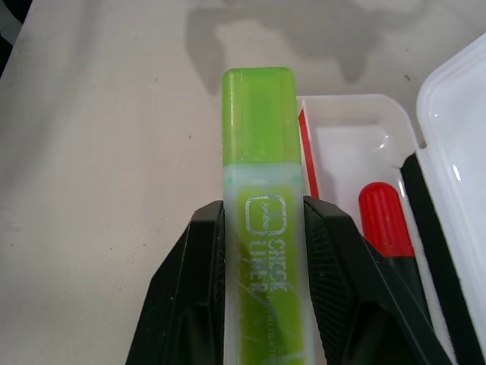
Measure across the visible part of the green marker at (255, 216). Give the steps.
Physical size ≈ 2.3 cm
Edges: (225, 217), (303, 216)
Size in the image = √((303 - 225)² + (217 - 216)²) = 78 px
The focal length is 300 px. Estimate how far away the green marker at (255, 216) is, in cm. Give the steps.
Depth = focal length · physical size / size in the image = 300 · 2.3 / 78 = 8.8 cm
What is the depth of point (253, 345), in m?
0.080
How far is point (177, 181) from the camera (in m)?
0.142
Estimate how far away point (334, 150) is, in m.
0.143
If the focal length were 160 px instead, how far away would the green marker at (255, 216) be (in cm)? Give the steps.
Depth = focal length · physical size / size in the image = 160 · 2.3 / 78 = 4.7 cm
